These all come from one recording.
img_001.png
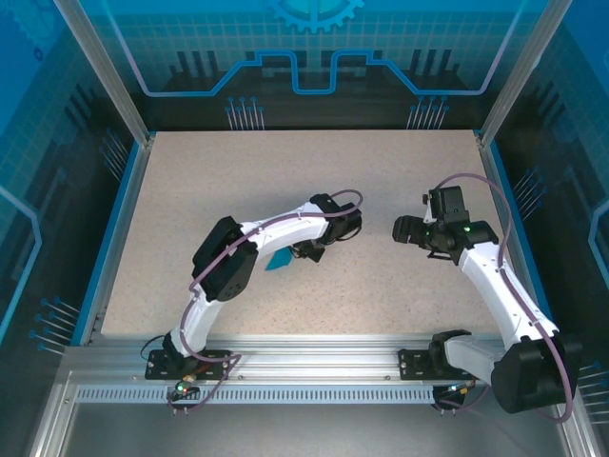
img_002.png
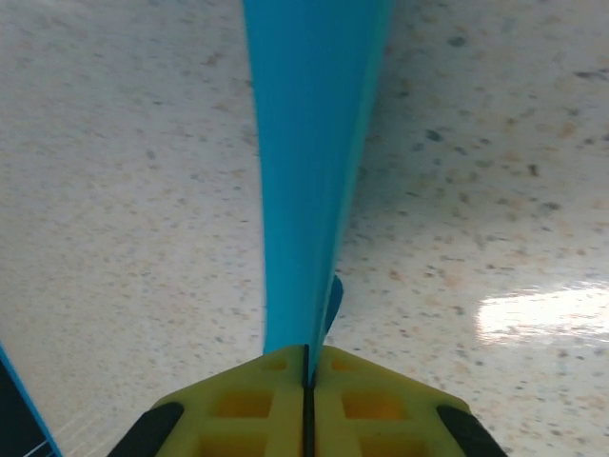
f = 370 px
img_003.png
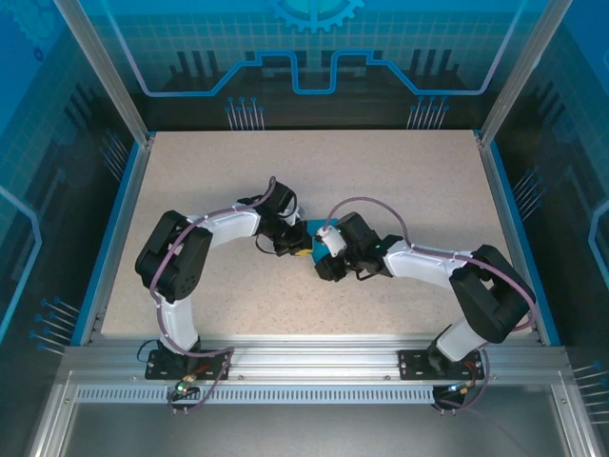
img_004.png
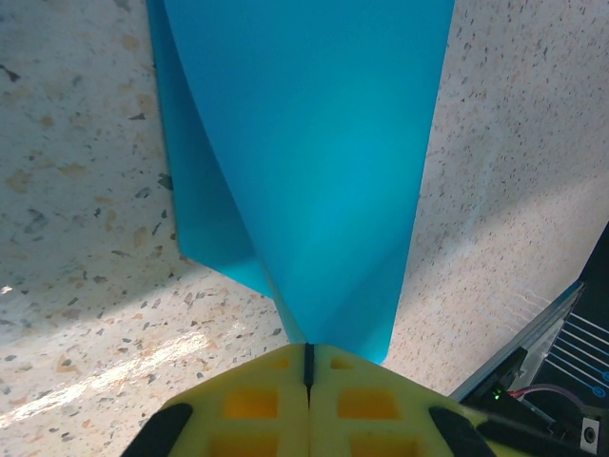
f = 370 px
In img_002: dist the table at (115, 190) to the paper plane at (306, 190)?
0.13 meters
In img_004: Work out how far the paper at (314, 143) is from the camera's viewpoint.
0.11 meters
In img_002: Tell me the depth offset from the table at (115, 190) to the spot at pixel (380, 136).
-0.09 meters
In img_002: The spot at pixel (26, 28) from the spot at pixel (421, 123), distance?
0.22 meters
